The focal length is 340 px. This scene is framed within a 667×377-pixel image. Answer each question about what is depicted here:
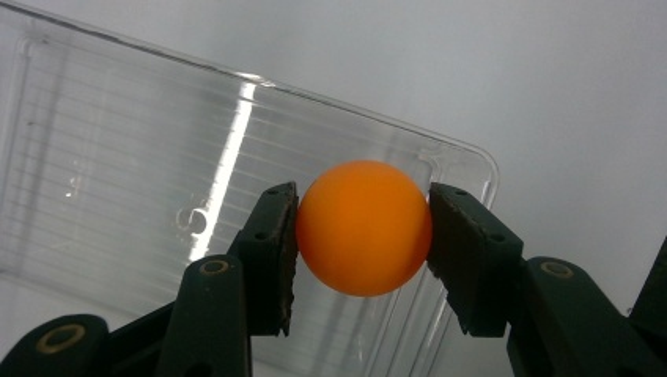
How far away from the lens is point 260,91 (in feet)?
0.634

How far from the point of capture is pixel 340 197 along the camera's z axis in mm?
79

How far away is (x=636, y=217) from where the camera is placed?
18.4 cm

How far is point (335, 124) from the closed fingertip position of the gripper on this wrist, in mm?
90

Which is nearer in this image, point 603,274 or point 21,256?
point 603,274

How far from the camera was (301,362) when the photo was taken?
20.8 cm

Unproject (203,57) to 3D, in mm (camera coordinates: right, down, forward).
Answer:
(-74, -75, 195)

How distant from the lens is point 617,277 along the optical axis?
18.7 centimetres

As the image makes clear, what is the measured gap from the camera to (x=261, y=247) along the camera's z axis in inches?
2.67

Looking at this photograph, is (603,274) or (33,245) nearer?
(603,274)

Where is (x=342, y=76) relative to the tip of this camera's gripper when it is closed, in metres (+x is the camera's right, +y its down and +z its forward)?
(-0.005, -0.070, 0.076)

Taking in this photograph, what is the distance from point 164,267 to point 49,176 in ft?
0.300

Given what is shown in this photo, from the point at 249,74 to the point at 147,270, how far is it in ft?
0.446

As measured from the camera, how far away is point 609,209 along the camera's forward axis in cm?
18.5

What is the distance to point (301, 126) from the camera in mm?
193

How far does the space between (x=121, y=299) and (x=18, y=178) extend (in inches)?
3.93

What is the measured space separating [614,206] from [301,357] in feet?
0.648

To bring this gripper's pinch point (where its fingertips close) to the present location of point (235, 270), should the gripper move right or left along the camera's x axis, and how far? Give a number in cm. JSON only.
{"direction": "left", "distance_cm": 2.8}

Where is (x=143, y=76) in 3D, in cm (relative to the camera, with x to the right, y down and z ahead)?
(-11.1, -6.6, 19.8)

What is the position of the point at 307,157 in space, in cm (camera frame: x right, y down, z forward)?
(-1.5, -1.7, 19.4)

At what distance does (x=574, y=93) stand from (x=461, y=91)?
0.194 ft

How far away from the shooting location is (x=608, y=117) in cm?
18.0

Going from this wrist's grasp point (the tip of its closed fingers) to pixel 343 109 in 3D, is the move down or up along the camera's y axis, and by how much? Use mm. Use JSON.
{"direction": "up", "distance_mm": 52}

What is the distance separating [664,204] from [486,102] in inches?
4.30
